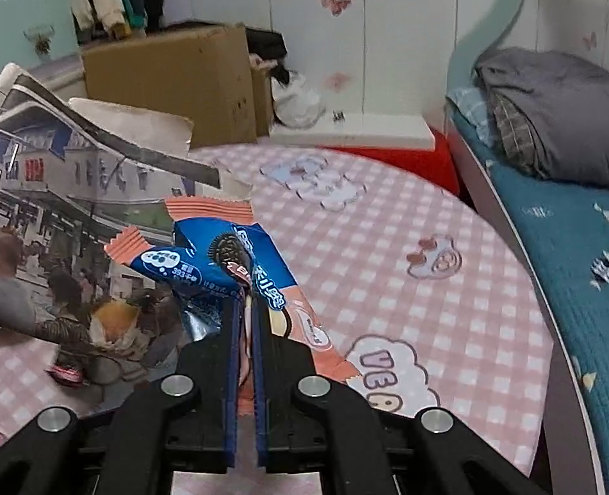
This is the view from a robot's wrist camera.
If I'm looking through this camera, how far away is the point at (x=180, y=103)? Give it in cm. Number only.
102.3
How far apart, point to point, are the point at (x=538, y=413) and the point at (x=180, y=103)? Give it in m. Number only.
1.087
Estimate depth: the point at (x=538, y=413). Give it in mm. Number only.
206
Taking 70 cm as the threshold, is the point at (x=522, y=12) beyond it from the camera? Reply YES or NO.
YES.
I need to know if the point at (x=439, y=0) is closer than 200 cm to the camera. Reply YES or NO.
YES.
